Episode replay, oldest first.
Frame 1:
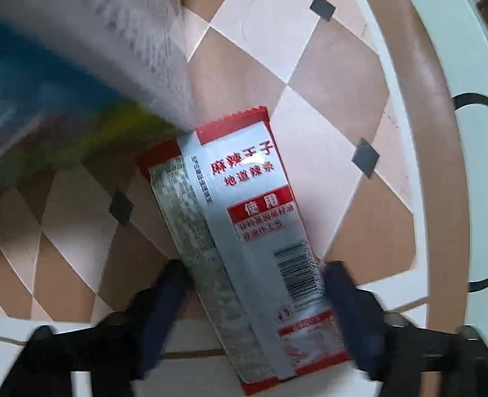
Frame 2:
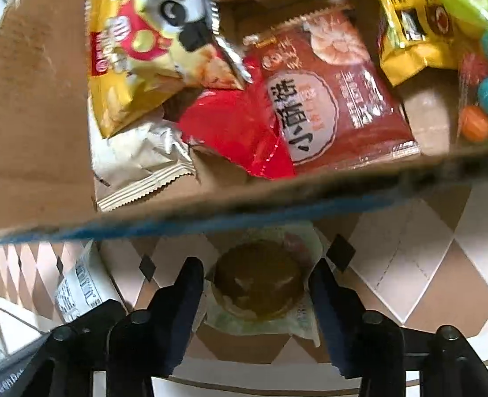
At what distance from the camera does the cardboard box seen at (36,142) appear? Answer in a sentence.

The z-distance from the camera to the cardboard box seen at (36,142) is 13.5 centimeters.

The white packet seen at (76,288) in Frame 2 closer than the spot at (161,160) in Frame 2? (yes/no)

No

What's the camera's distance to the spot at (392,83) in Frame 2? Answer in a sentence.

From where the picture was taken, the spot at (392,83) in Frame 2 is about 10.4 centimeters away.

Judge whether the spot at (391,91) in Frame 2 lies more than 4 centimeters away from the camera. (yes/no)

Yes

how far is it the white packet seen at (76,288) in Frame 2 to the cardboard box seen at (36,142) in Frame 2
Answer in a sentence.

The estimated distance from the cardboard box seen at (36,142) in Frame 2 to the white packet seen at (76,288) in Frame 2 is 11.6 centimeters.

